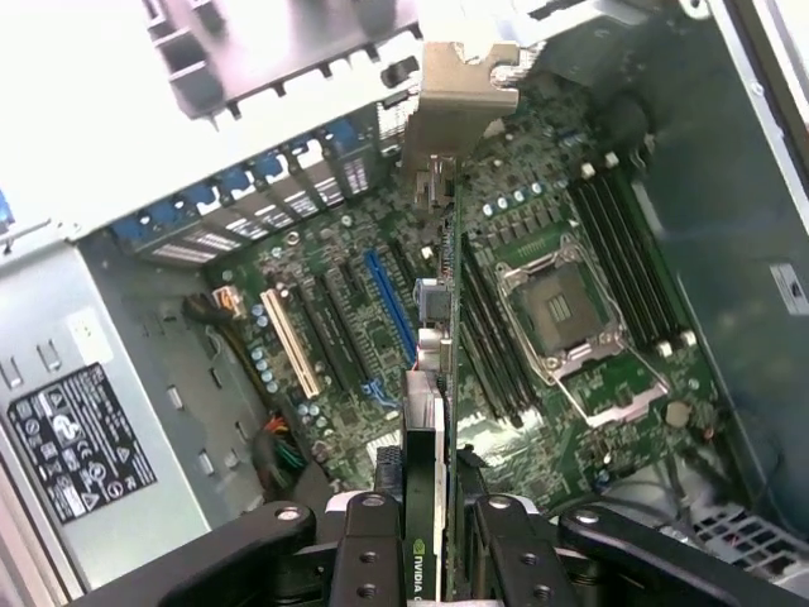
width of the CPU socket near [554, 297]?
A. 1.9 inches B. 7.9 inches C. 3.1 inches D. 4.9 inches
C
